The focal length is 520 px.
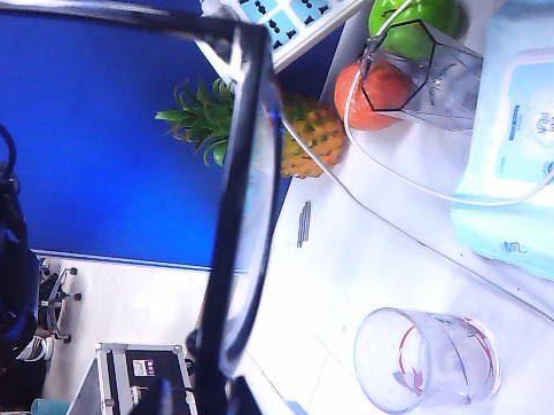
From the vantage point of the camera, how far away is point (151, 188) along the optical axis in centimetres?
63.3

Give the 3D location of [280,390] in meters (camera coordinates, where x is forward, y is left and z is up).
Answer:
(0.689, -0.004, -0.236)

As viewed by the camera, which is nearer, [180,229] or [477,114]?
[477,114]

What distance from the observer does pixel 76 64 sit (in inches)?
21.40

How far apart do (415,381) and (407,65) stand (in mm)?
298

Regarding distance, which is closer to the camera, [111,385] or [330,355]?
[330,355]

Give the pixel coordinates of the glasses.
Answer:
(240, 196)

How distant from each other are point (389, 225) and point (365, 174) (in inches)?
2.90

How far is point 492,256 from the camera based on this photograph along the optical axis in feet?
1.418

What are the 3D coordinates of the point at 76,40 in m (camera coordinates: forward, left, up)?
(0.535, 0.212, 0.176)

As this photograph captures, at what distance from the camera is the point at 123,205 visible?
24.58 inches

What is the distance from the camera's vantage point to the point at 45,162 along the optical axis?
565 millimetres

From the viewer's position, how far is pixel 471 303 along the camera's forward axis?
47.0cm

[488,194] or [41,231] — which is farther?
[41,231]

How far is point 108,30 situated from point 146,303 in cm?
285.7

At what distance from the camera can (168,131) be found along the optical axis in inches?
24.22

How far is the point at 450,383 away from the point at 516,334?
0.076 metres

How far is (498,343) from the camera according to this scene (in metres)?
0.445
